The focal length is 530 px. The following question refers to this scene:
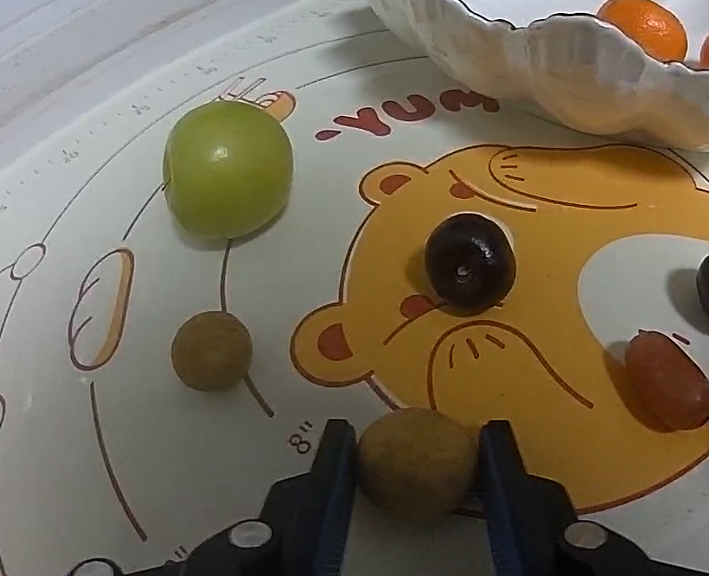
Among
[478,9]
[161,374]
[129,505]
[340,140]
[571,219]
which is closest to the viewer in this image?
[129,505]

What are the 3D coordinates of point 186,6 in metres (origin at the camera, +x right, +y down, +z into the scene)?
(-0.150, -0.239, 0.394)

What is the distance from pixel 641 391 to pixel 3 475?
19.4 centimetres

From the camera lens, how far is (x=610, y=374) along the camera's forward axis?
5.34 inches

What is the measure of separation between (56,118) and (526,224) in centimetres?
29.9

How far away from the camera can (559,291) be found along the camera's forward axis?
0.516ft

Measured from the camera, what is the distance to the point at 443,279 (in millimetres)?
149

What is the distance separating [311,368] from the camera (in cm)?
15.1

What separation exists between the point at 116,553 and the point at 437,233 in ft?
0.417

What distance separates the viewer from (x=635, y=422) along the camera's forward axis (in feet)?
0.409

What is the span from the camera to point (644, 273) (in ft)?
0.517

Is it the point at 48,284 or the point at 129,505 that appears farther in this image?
the point at 48,284

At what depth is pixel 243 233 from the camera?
0.181 m

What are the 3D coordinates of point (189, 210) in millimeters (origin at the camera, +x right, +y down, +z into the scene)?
(-54, -25, 167)

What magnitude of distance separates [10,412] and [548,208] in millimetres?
206

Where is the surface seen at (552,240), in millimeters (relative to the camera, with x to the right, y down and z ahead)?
(67, -16, 172)

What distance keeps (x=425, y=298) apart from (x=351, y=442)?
6.3 cm

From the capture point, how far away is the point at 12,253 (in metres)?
0.211

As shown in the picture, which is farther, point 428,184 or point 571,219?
point 428,184

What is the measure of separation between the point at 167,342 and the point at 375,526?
0.089m

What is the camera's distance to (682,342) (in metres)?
0.138

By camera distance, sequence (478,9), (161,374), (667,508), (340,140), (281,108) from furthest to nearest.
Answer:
(478,9)
(281,108)
(340,140)
(161,374)
(667,508)

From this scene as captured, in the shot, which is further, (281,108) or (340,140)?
(281,108)
